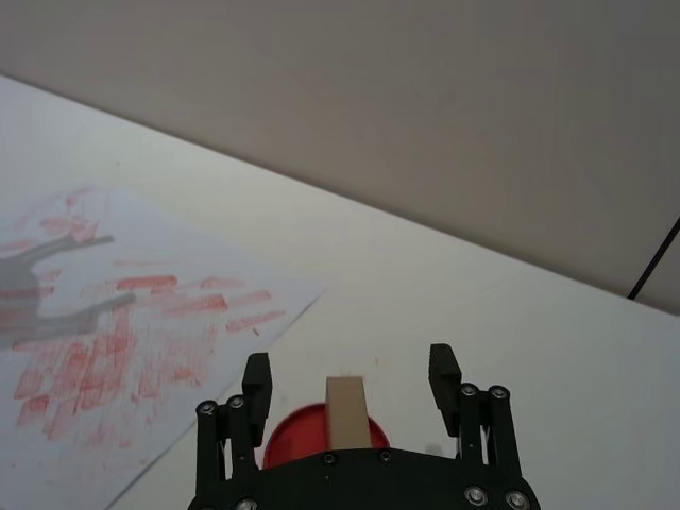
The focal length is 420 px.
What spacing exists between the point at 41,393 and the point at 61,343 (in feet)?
0.12

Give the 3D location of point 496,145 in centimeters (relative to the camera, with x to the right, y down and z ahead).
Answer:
(12.7, -9.0, 34.1)

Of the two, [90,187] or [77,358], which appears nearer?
[77,358]

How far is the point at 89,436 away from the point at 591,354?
30.6cm

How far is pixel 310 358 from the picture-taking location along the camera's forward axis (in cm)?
26.1

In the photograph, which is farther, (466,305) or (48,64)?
(48,64)

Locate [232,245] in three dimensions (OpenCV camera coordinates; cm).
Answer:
(-9.1, -0.7, 34.4)

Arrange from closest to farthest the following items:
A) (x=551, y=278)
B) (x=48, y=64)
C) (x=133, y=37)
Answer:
(x=551, y=278)
(x=133, y=37)
(x=48, y=64)

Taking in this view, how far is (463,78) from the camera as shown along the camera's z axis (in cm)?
32.8

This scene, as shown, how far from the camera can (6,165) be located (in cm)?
42.8

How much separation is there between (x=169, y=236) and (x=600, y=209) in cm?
35.0

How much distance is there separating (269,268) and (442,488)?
0.24 m

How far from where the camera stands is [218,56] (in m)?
0.43

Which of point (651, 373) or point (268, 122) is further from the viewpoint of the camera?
point (268, 122)

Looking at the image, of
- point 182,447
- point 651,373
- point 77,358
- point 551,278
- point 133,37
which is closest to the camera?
point 182,447

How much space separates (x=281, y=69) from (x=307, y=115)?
0.162ft

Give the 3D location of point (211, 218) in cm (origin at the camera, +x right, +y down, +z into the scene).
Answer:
(-11.6, -3.3, 37.3)

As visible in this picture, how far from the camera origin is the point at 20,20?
0.56 m

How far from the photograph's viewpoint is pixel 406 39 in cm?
33.3

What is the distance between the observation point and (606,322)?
0.983 feet

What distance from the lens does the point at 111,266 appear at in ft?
1.03

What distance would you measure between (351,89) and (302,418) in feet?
0.93

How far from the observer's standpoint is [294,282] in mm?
315
